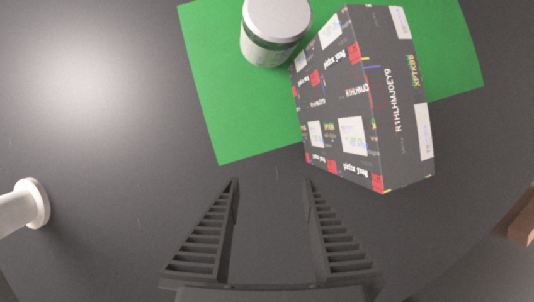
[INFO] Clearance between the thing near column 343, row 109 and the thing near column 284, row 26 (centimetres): 1
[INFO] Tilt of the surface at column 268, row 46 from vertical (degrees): 0
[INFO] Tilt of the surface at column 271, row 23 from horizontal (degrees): 0
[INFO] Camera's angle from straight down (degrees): 9
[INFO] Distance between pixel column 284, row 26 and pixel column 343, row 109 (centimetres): 10
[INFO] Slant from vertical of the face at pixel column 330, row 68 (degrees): 0
